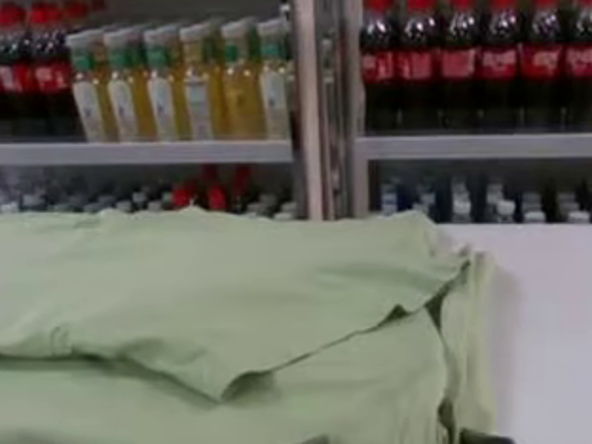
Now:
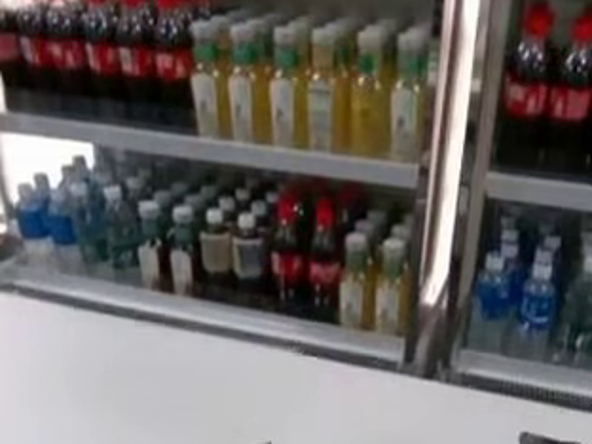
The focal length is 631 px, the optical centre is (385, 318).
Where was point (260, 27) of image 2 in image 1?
[132, 34]
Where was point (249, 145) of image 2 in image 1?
[137, 143]
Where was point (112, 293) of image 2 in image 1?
hidden
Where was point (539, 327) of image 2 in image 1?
hidden
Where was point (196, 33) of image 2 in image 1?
[71, 44]
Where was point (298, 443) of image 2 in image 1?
[166, 261]
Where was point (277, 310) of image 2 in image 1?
hidden
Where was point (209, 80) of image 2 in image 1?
[90, 87]
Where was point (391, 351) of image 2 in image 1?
hidden
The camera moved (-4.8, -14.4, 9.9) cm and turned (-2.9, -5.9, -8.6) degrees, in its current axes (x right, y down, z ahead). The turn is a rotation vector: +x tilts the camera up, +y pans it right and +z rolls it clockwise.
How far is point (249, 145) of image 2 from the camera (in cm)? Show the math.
Match in image 1: (137, 143)
Lens distortion: small
Without the rotation = (137, 143) rotated by (2.9, 5.9, 8.6) degrees = (236, 84)
Disparity in y = 84 - 145 = -61 px
Pixels from centre = 84 - 318 = -234 px
Depth = (focal length · move down - pixels from centre · move ahead) / disparity = (631 · (-14.4) - (-234) · 9.9) / (-61) = (-9086.4 - (-2316.6)) / (-61) = -6769.8 / (-61) = 111.0 cm
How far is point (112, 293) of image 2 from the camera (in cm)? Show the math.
Match in image 1: hidden, so can't triangulate
Depth ≈ 125.8 cm
